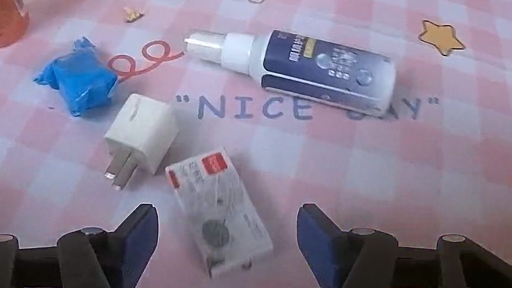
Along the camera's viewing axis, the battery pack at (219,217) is 7.1 in out.
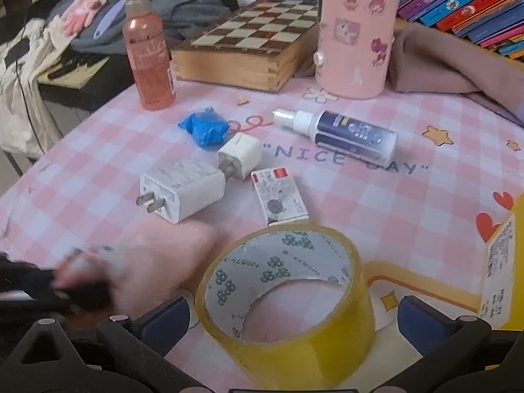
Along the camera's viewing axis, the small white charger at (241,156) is 10.3 in out.
